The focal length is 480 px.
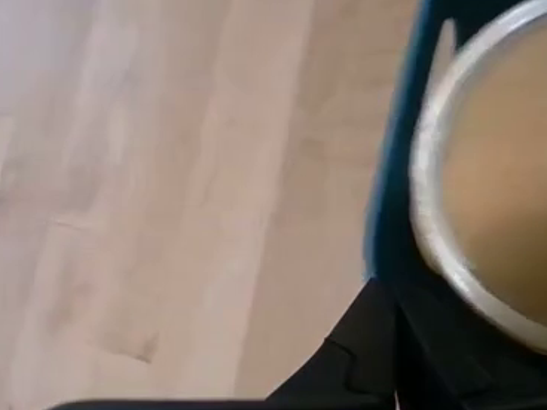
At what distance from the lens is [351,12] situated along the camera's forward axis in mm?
217

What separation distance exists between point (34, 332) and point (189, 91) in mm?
152

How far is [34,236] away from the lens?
284 millimetres

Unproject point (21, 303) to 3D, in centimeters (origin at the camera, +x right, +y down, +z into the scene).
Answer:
(-13.6, 5.4, 28.0)

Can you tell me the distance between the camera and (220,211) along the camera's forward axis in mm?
230

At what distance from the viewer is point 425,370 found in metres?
0.068

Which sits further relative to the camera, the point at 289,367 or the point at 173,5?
the point at 173,5

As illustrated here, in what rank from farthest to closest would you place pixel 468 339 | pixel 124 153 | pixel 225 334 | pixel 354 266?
pixel 124 153
pixel 225 334
pixel 354 266
pixel 468 339

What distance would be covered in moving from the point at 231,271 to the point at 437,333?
6.13 inches

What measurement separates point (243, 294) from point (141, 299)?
5.6 centimetres

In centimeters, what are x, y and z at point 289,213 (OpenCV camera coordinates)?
(0.7, 0.4, 21.3)

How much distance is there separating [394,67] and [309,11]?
5.3 cm

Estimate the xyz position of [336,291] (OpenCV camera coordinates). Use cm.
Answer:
(2.6, 3.6, 19.6)

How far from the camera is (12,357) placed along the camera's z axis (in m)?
0.276

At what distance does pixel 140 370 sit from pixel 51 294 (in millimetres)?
71

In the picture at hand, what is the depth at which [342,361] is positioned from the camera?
6.5 cm

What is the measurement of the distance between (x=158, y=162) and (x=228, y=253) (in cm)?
6.4

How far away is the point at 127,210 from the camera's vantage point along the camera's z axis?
0.257 m

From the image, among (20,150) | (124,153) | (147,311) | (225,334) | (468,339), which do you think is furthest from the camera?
(20,150)

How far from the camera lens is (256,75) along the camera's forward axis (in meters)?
0.235

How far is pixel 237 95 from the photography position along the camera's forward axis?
0.779 feet

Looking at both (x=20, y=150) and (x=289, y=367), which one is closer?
(x=289, y=367)
